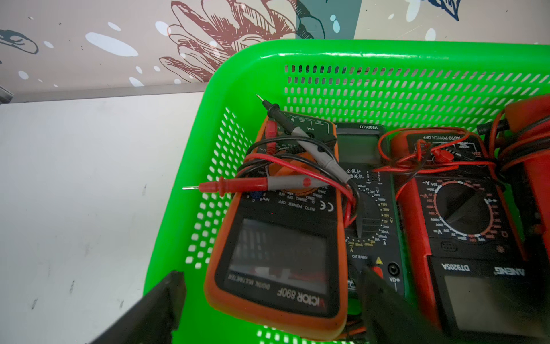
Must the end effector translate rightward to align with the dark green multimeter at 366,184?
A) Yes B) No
A)

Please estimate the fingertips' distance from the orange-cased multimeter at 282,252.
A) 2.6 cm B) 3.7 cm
A)

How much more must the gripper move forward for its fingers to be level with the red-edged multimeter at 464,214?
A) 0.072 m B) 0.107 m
A)

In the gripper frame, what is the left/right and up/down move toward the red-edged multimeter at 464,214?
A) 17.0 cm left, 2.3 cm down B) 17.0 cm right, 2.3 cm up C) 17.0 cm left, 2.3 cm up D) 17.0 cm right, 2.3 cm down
D)

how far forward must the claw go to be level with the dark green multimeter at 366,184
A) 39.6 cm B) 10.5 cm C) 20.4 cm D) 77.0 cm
B)

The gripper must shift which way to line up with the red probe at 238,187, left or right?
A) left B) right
A)

